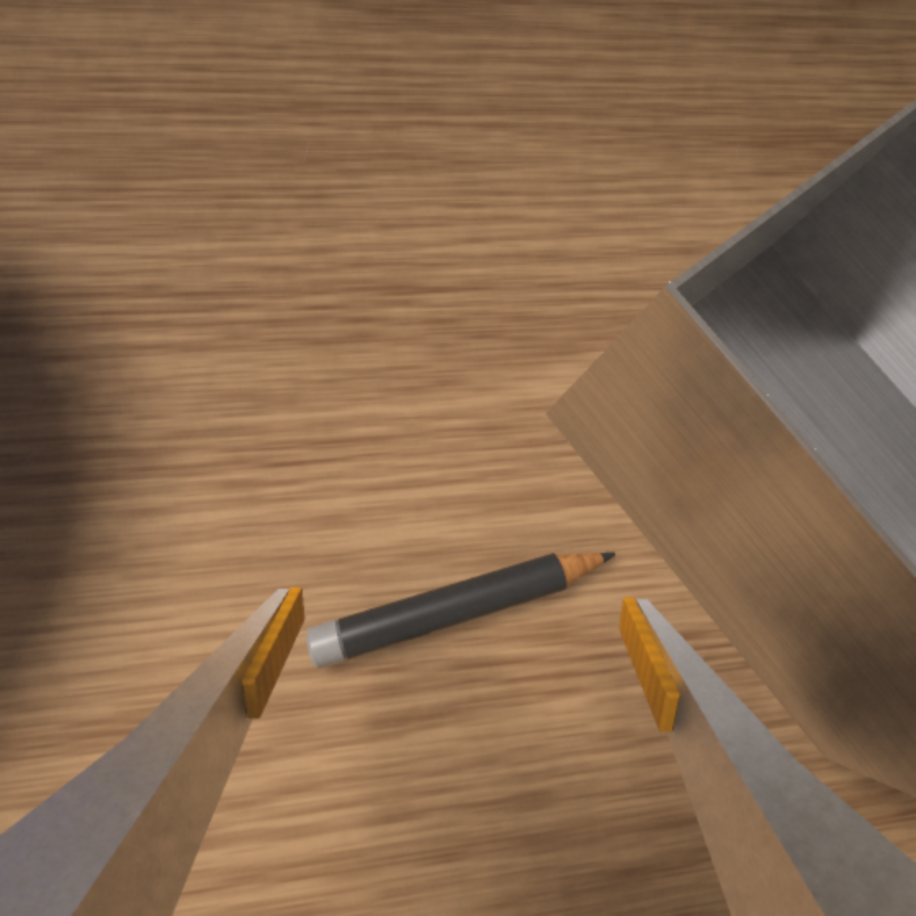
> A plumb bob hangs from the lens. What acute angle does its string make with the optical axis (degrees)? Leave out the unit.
13
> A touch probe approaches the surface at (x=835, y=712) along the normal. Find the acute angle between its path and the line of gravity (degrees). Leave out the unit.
90
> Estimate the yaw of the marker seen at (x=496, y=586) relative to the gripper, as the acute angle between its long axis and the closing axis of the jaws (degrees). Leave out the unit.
18
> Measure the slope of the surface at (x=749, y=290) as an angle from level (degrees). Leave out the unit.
0
